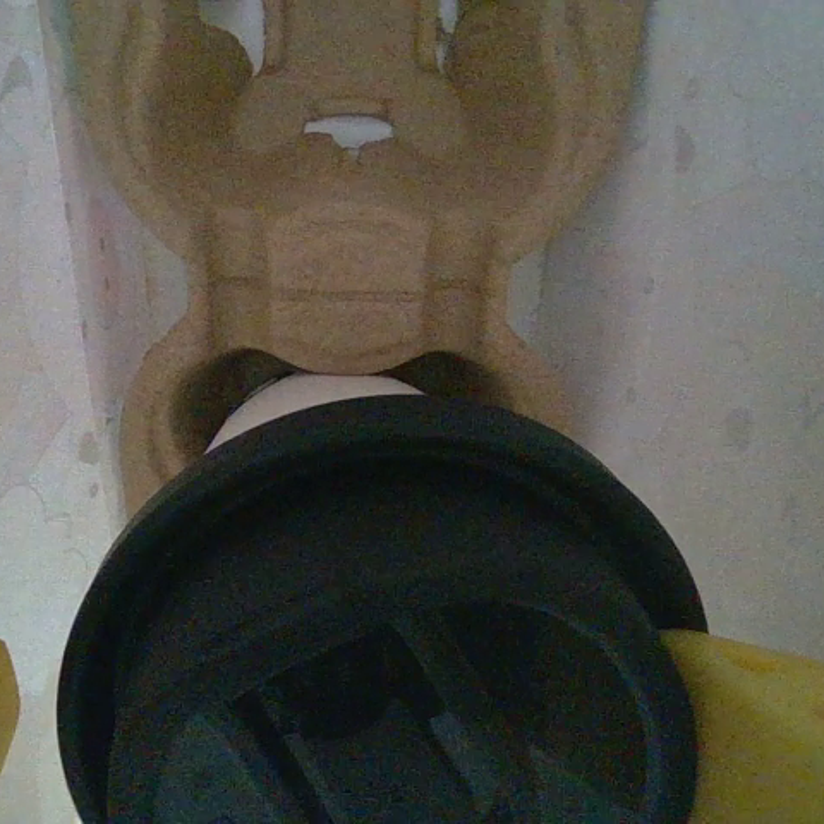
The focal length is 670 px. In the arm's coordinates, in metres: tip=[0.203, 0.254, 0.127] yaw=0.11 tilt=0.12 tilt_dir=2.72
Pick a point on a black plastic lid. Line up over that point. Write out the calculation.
Black plastic lid: pixel (369, 601)
Going straight down, the gripper lands at: (327, 666)
Gap right in the image ≈ 0.006 m
Gap up in the image ≈ 0.017 m
Image right, in the arm's axes = (cos(yaw), sin(yaw)) = (cos(0.11), sin(0.11)) = (0.994, 0.110)
Image up, in the arm's axes = (-sin(yaw), cos(yaw)) = (-0.110, 0.994)
Move = gap right × image right + gap up × image up = 0.006 × (0.994, 0.110) + 0.017 × (-0.110, 0.994) = (0.004, 0.018) m
New position = tip + move = (0.203, 0.254) + (0.004, 0.018) = (0.207, 0.272) m
Distance to move = √(0.004² + 0.018²) = 0.018 m
Lined up to begin with (within 0.02 m)? 0.018 < 0.02, so yes
